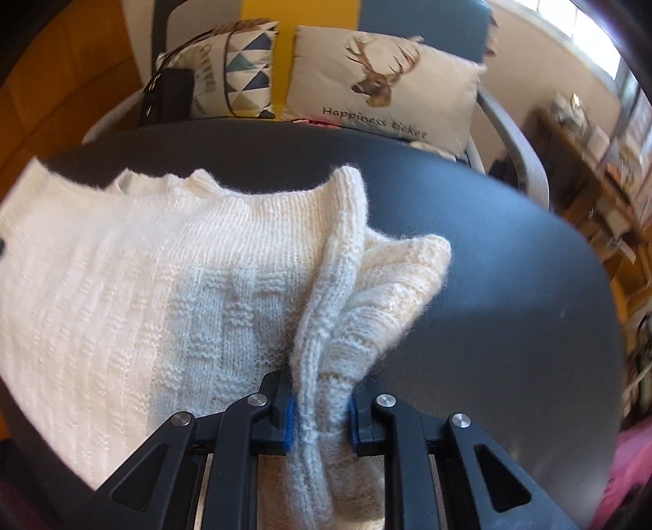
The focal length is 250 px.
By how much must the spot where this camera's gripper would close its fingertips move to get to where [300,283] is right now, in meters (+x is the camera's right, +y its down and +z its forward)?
(-0.012, -0.040, 0.012)

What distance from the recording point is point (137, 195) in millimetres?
199

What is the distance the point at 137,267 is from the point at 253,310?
103 mm

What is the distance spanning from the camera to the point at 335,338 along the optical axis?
101mm

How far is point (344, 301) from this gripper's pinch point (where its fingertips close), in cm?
3.6

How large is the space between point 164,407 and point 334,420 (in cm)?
9.8

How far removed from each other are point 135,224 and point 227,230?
99 millimetres

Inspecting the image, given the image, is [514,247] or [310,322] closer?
[310,322]

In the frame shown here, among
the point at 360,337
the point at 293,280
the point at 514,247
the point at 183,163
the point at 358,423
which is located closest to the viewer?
the point at 358,423

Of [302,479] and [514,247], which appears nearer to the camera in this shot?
[302,479]

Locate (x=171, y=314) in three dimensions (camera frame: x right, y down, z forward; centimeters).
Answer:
(-9.1, 1.5, 13.7)

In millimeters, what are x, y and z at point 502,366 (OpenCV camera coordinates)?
(133, 56, 144)

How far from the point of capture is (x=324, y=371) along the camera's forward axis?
0.306 feet

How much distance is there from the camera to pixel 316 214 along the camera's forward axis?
0.167m

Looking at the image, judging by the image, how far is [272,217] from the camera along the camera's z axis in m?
0.173

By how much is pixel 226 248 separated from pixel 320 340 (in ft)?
0.315

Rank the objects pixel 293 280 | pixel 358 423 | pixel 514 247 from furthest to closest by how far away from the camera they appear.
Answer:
pixel 514 247
pixel 293 280
pixel 358 423

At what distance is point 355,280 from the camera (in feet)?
0.409

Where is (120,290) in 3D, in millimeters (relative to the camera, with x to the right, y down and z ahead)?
(-146, 0, 143)

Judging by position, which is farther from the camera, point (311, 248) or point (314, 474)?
point (311, 248)

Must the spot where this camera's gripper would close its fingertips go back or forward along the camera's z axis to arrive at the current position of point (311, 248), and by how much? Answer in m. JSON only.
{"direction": "forward", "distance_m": 0.024}

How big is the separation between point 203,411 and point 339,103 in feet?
2.261

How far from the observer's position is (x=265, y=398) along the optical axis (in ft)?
0.259

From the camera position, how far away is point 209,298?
14.2cm

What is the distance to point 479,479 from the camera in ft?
0.135

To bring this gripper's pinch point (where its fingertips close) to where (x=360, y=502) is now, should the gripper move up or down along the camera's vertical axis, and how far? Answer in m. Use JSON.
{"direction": "down", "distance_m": 0.052}

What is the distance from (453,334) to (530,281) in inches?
4.41
